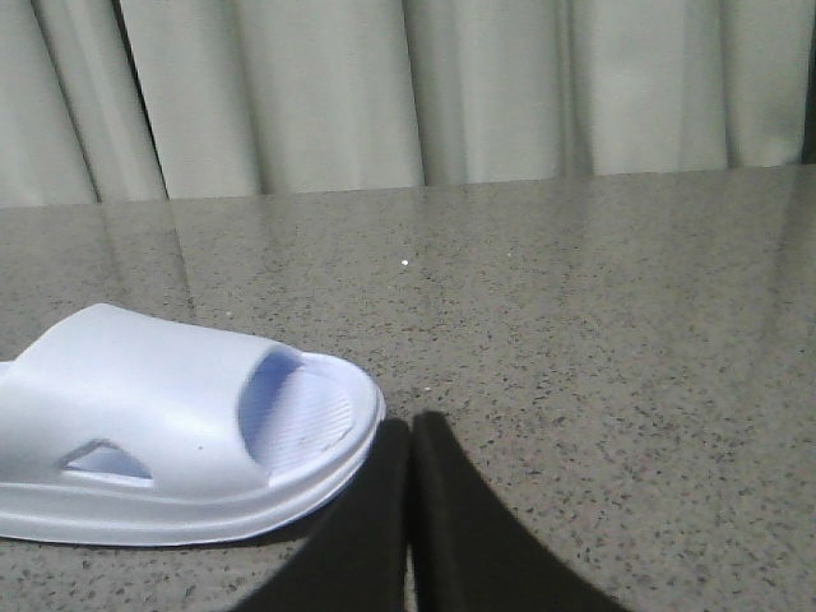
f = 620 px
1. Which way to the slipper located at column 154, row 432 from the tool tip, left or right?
left
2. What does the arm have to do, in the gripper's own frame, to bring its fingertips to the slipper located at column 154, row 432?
left: 8.7 cm; down: 4.8 cm; forward: 8.5 cm
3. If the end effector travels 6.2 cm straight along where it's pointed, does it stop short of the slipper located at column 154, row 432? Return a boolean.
true
